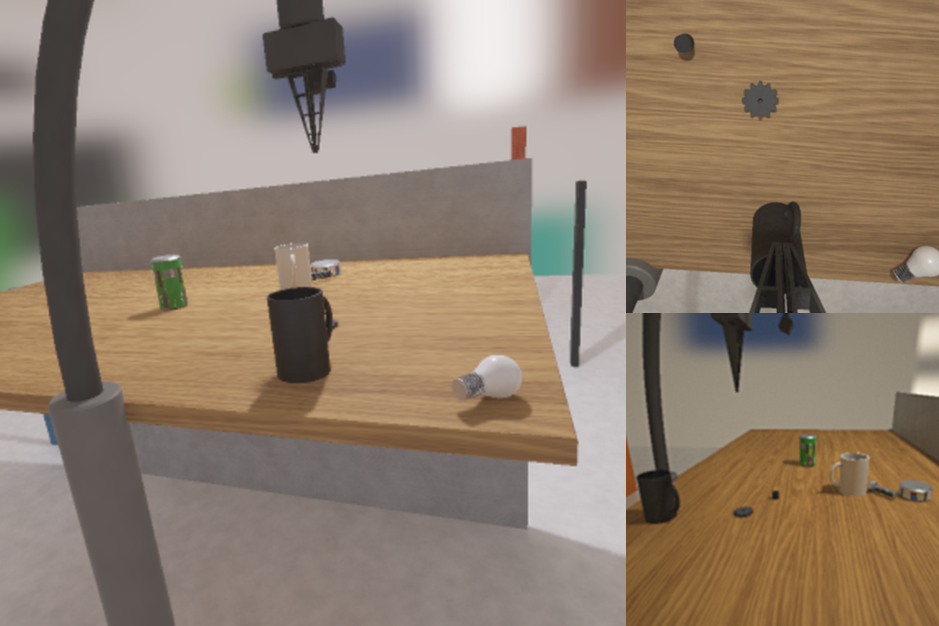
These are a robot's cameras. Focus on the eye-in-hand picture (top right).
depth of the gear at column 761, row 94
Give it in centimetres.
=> 41.1 centimetres.
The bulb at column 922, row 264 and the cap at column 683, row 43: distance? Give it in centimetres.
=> Straight line: 48.9 centimetres.
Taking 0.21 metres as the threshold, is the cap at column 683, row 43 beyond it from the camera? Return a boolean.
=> true
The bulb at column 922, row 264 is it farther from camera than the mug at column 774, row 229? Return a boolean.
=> true
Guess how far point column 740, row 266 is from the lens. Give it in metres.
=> Depth: 0.553 metres.
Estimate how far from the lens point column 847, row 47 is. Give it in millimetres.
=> It's about 401 millimetres away.
